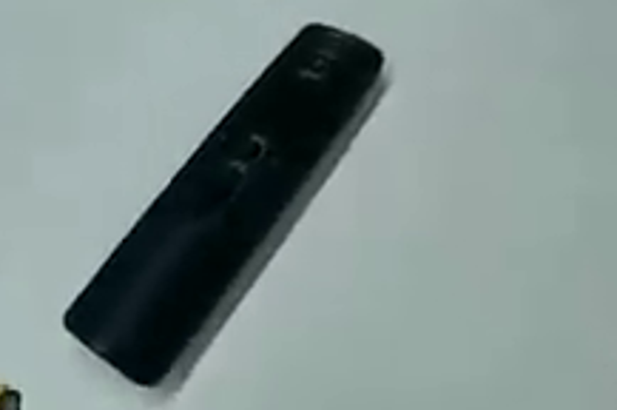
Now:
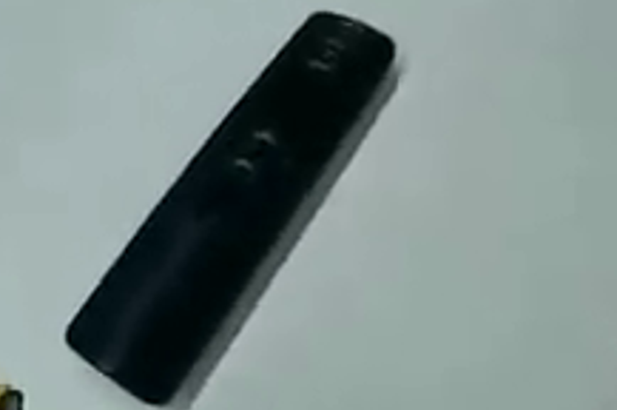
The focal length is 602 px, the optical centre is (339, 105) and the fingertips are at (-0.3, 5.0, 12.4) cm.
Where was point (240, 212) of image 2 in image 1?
[232, 210]
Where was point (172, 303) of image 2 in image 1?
[165, 293]
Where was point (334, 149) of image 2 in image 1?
[322, 152]
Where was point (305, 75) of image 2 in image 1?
[297, 83]
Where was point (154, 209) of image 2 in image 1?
[150, 206]
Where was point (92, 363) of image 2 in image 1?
[87, 343]
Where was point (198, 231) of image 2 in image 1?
[193, 229]
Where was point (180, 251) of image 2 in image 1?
[174, 248]
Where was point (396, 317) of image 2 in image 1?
[380, 312]
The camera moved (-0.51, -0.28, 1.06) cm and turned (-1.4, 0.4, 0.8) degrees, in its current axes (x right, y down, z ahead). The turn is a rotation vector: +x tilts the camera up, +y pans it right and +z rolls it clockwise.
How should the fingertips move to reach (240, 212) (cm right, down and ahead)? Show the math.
Same point in image 1: (232, 210)
Lens distortion: small
Without the rotation = (232, 210) rotated by (1.4, -0.4, -0.8) degrees = (229, 197)
Parallax in y = 197 − 212 = -15 px
Pixels from centre = 197 − 105 = 92 px
Depth = (focal length × move down − pixels from centre × move ahead) / parallax = (602 × (-0.28) − 92 × 1.06) / (-15) = (-168.56 − 97.52) / (-15) = -266.08 / (-15) = 17.7 cm
Right of the camera = (x − centre x) × depth / focal length = (240 − 339) × 17.7 / 602 = -2.9 cm
Down from the camera = (y − centre y) × depth / focal length = (212 − 105) × 17.7 / 602 = 3.1 cm
Offset = (right, down, depth) − fingertips = (-2.9, 3.1, 17.7) − (-0.3, 5.0, 12.4) = (-2.6, -1.9, 5.3) cm
Between the fingers? no
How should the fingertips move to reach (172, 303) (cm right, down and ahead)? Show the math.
Same point in image 1: (165, 293)
Lens distortion: significant, but it mostly cancels in the depth
Without the rotation = (165, 293) rotated by (1.4, -0.4, -0.8) degrees = (164, 280)
Parallax in y = 280 − 303 = -23 px
Pixels from centre = 280 − 105 = 175 px
Depth = (focal length × move down − pixels from centre × move ahead) / parallax = (602 × (-0.28) − 175 × 1.06) / (-23) = (-168.56 − 185.5) / (-23) = -354.06 / (-23) = 15.4 cm
Right of the camera ≈ -4.6 cm
Down from the camera ≈ 5.4 cm
Offset = (right, down, depth) − fingertips = (-4.6, 5.4, 15.4) − (-0.3, 5.0, 12.4) = (-4.3, 0.4, 3.0) cm
Between the fingers? no
